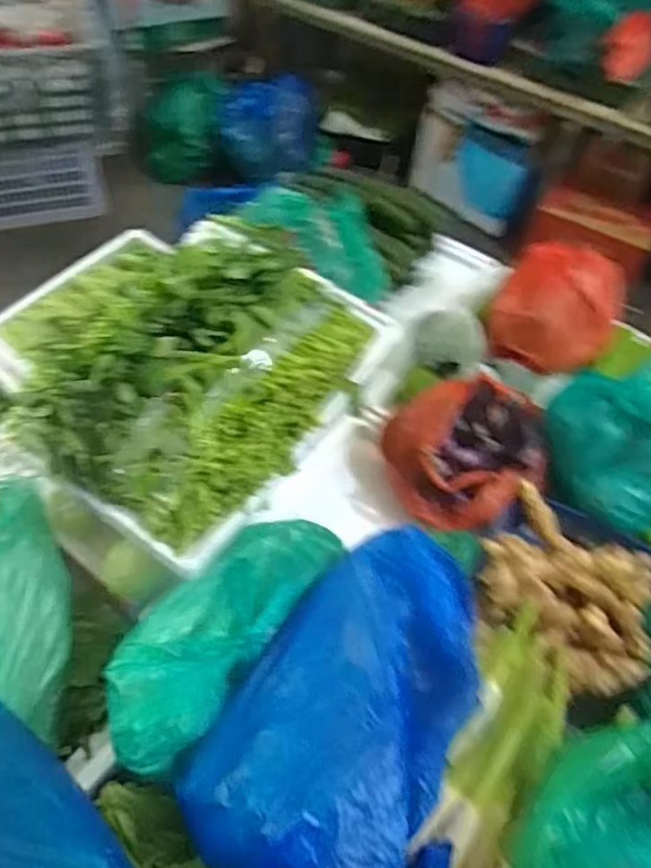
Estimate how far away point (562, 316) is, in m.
1.211
